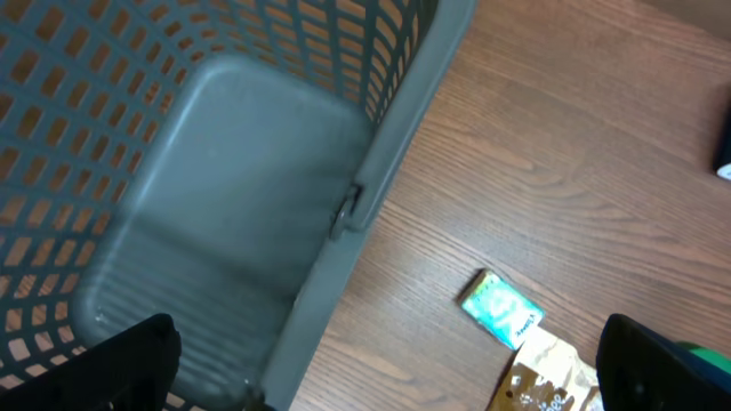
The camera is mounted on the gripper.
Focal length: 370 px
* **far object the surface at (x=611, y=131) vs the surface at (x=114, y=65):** The surface at (x=611, y=131).
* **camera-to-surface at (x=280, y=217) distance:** 42 centimetres.
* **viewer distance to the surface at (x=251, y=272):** 41 centimetres.
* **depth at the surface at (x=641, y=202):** 43 centimetres.
